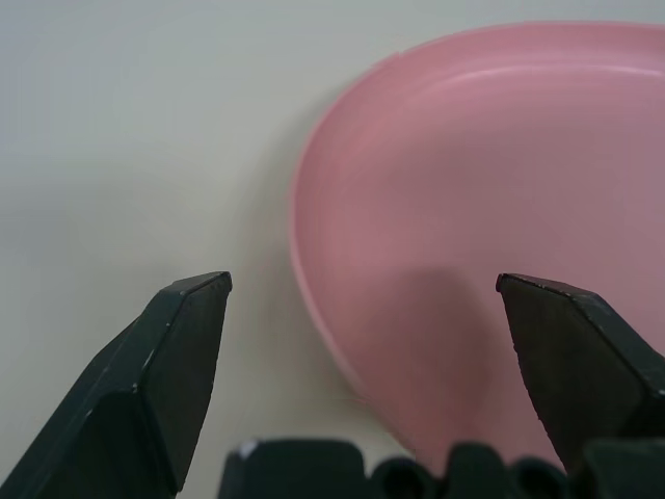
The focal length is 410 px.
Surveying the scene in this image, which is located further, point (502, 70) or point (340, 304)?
point (502, 70)

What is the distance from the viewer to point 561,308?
0.078 m

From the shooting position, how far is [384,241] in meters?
0.123

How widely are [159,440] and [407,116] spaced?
0.133 m

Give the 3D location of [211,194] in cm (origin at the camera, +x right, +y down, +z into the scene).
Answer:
(-4.5, -2.1, 15.1)

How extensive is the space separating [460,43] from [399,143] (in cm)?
4.9

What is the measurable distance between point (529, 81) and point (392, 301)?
11.2cm

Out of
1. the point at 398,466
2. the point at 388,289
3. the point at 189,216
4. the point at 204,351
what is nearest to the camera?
the point at 398,466

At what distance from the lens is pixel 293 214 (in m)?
0.121

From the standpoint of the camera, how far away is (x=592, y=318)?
71mm

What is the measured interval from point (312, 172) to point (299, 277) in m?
0.036

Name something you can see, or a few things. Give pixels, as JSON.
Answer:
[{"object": "pink plate", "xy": [498, 208]}]

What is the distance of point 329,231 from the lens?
125 millimetres

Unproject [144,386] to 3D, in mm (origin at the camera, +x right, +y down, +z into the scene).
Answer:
(-28, 20, 60)

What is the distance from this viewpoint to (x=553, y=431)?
0.077 meters

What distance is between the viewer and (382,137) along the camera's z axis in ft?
0.486

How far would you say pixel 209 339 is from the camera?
85 mm

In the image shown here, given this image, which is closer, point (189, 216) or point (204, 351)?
point (204, 351)
